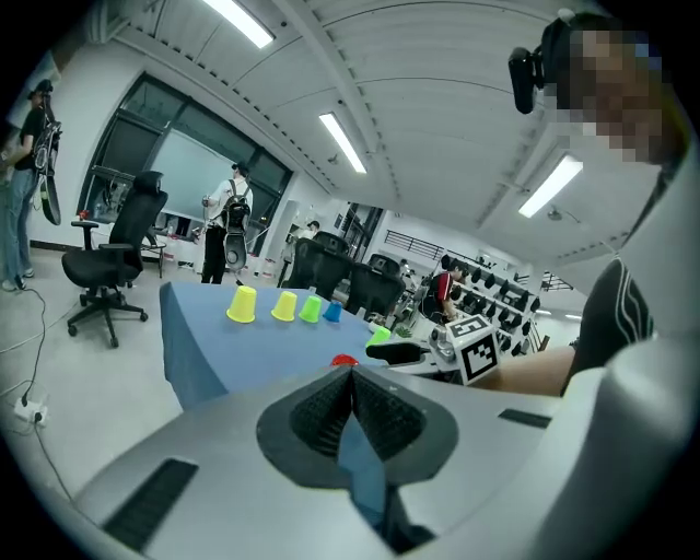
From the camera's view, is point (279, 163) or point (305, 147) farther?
point (279, 163)

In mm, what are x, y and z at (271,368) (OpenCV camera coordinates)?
(-146, 166, 282)

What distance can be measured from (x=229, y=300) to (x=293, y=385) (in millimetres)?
501

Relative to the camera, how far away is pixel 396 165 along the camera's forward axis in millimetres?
2398

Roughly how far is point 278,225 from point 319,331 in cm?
350.3

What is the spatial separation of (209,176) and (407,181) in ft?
11.757

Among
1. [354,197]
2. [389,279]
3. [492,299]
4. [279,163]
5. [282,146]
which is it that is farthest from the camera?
[354,197]

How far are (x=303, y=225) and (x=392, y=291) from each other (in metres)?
2.844

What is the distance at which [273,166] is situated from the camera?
3019 mm

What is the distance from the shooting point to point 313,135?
2297 mm

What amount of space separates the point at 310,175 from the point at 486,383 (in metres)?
4.369

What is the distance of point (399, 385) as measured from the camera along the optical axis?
7.5 cm

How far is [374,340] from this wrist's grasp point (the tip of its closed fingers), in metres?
0.458

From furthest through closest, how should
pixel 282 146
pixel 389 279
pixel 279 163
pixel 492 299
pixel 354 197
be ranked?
pixel 354 197 > pixel 279 163 > pixel 282 146 > pixel 492 299 > pixel 389 279

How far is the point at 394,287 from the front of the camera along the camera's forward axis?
1352mm

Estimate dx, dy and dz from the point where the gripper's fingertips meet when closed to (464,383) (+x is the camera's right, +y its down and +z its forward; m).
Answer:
(0.152, 0.085, 0.067)

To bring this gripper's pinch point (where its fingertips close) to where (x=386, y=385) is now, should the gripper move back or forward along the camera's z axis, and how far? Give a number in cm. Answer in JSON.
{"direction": "back", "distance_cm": 3.5}

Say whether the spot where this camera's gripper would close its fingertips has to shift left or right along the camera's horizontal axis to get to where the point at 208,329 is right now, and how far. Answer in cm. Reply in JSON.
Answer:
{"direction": "left", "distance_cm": 30.6}

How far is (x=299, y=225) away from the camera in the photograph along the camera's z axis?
3.396 m

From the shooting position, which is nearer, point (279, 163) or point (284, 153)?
point (284, 153)

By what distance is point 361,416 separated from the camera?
81mm

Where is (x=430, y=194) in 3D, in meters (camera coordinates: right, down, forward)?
(1.611, -1.715, 2.783)

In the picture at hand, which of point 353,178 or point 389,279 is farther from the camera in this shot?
point 353,178

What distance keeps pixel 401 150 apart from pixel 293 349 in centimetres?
284.1

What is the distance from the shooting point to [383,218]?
16.836 feet

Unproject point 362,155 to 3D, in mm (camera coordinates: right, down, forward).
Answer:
(257, -2135, 2376)

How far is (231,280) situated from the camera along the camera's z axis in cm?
247.6
